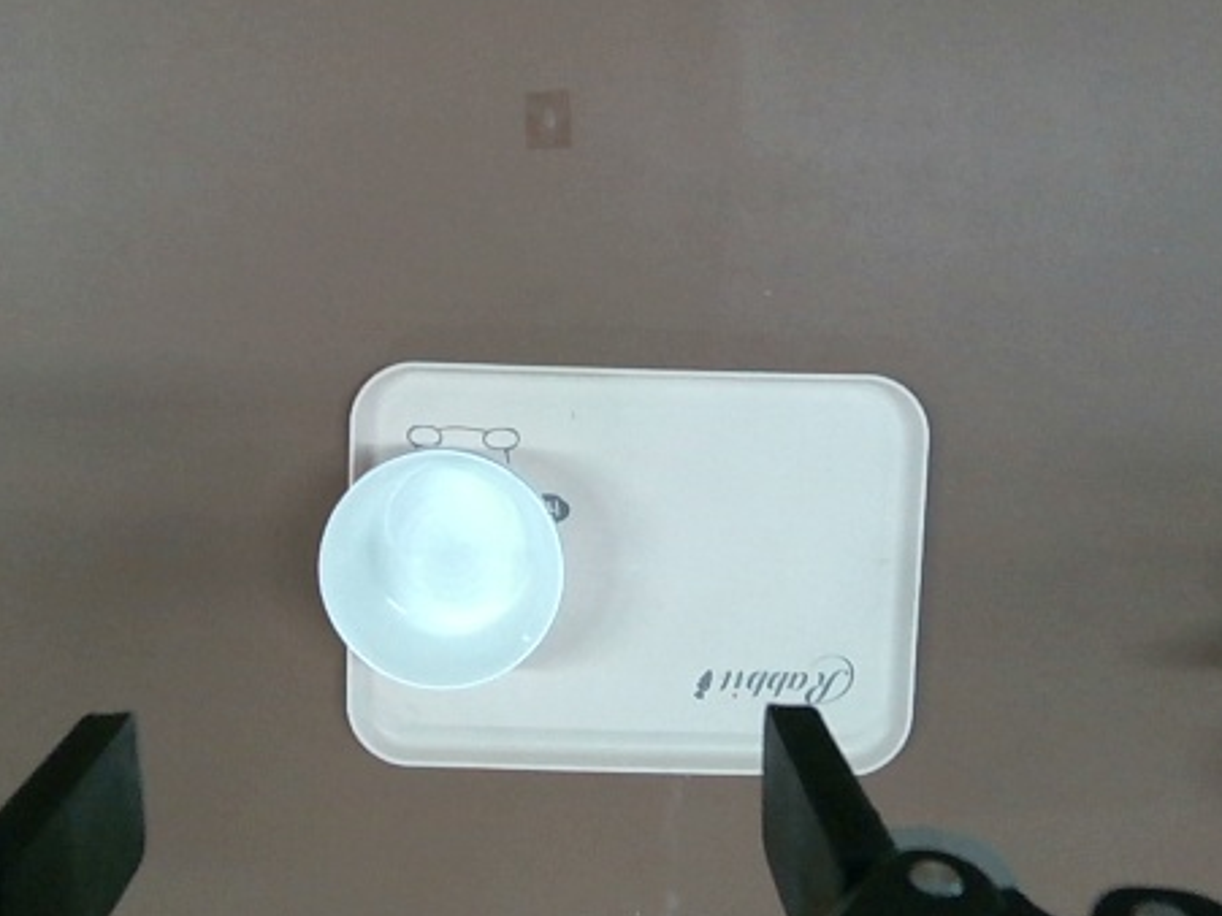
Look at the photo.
**Question:** In this wrist-camera shot, is the white bowl at (x=440, y=573) to the right or the left of the tray at (x=787, y=513)?
**Answer:** left

**Question:** Does the width of the white bowl at (x=440, y=573) fall short of 10 inches? Write 1 for yes and 0 for no.
**Answer:** 1

